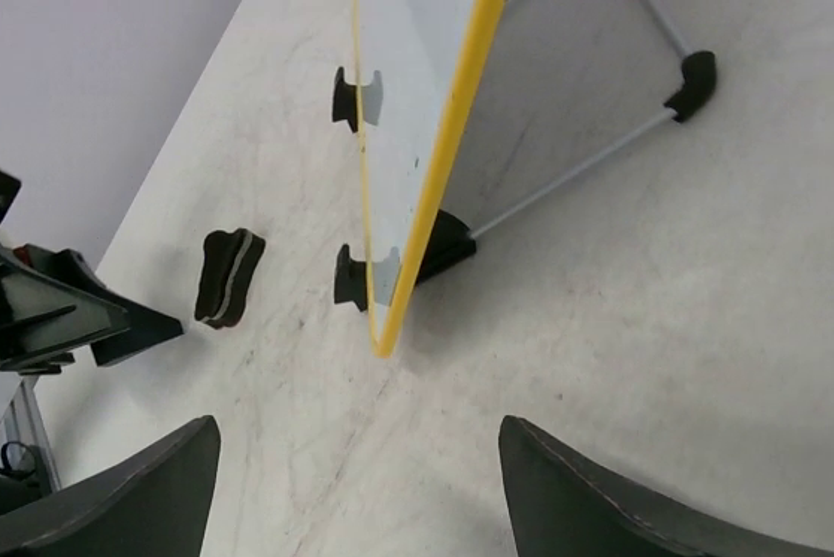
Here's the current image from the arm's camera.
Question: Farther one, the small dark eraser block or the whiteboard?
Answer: The small dark eraser block.

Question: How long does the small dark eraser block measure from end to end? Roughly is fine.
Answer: Approximately 0.07 m.

